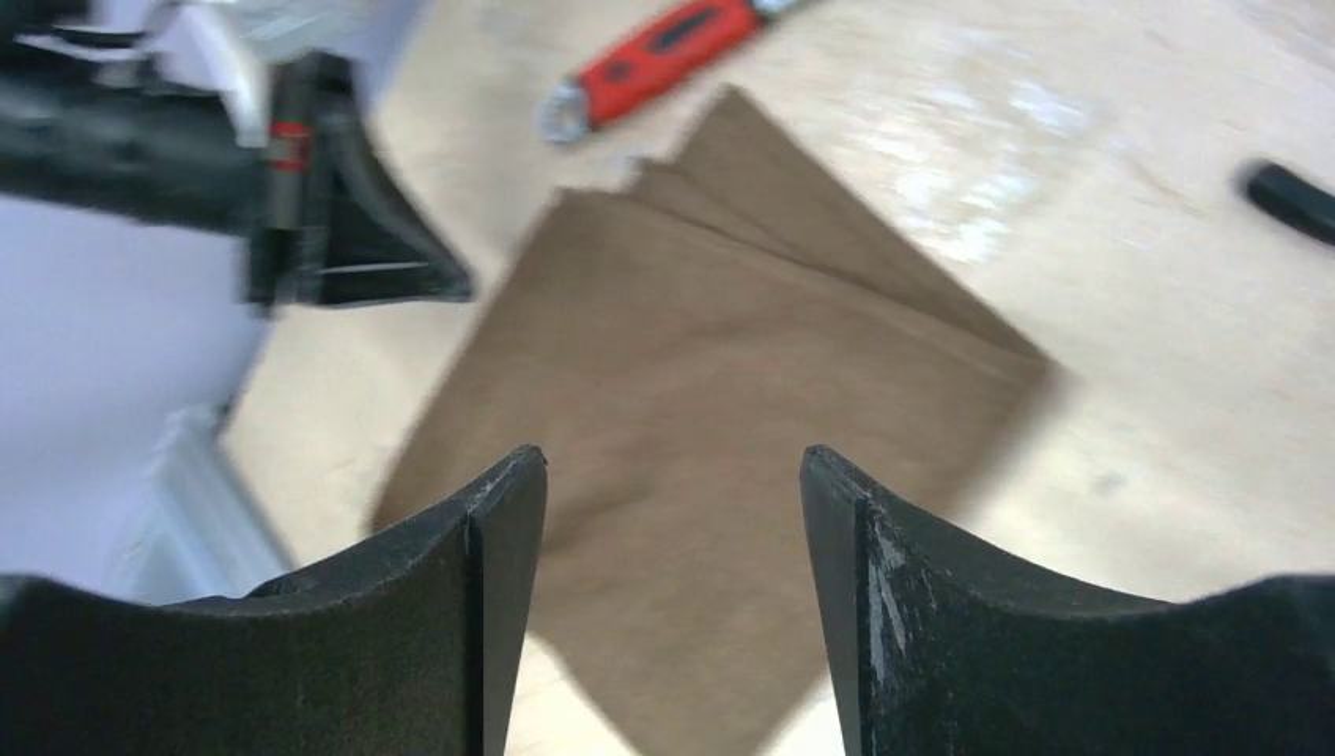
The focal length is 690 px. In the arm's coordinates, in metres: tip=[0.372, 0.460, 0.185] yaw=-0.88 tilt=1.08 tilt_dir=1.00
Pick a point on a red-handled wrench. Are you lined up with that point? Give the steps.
Red-handled wrench: pixel (669, 48)
Spot straight below the gripper: (867, 458)
Error right in the picture ≈ -0.083 m
Error up in the picture ≈ 0.197 m
Picture right, in the arm's axes = (cos(yaw), sin(yaw)) = (cos(-0.88), sin(-0.88)) = (0.637, -0.771)
Picture up, in the arm's axes = (-sin(yaw), cos(yaw)) = (0.771, 0.637)
Move = error right × picture right + error up × picture up = -0.083 × (0.637, -0.771) + 0.197 × (0.771, 0.637) = (0.099, 0.189) m
New position = tip + move = (0.372, 0.460) + (0.099, 0.189) = (0.471, 0.649) m
Distance to move = √(0.099² + 0.189²) = 0.213 m
Lined up (within 0.02 m)? 0.213 ≥ 0.02, so no
